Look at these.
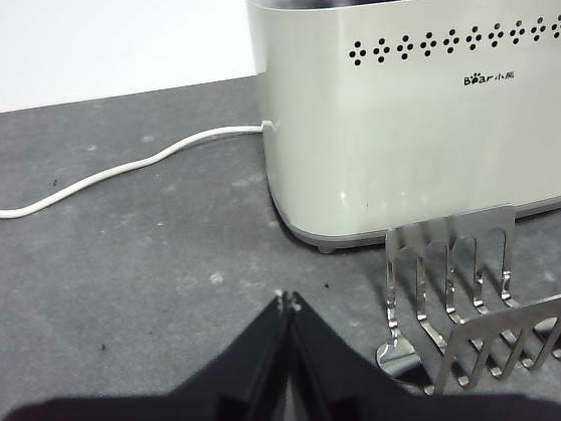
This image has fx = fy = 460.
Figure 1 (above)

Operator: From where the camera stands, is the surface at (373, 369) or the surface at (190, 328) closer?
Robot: surface at (373, 369)
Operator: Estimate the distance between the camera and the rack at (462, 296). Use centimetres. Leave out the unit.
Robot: 28.9
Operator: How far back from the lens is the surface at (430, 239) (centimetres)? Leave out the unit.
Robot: 25.9
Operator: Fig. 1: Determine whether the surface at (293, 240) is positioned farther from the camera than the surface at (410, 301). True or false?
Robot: true
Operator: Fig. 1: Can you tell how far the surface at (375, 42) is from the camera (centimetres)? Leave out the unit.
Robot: 24.7
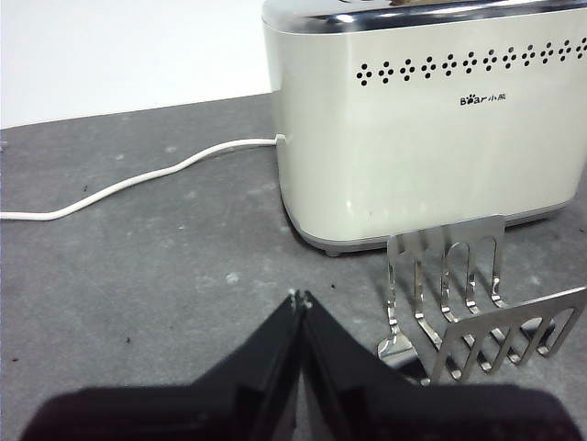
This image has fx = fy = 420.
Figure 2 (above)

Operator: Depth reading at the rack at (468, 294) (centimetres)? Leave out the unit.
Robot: 29.2
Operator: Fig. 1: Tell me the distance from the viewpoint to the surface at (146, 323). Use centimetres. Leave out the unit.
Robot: 30.0
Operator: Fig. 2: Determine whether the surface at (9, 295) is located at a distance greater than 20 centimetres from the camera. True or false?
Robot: true
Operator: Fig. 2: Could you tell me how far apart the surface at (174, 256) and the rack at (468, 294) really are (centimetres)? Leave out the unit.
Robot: 23.6
